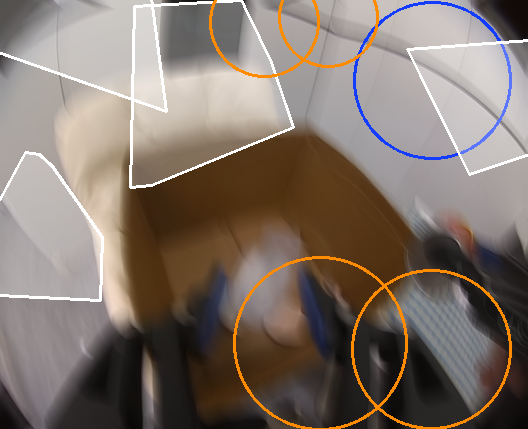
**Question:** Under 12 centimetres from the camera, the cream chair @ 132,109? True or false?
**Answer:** false

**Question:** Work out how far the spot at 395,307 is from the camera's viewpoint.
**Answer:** 31 centimetres

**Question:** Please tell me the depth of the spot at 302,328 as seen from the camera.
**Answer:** 31 centimetres

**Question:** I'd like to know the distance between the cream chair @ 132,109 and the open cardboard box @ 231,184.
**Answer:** 26 centimetres

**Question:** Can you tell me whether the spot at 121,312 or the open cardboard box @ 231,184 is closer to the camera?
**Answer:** the spot at 121,312

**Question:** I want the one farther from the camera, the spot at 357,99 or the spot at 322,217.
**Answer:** the spot at 357,99

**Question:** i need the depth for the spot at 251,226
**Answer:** 44 centimetres

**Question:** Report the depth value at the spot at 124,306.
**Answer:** 19 centimetres

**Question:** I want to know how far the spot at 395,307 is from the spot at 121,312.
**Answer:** 46 centimetres

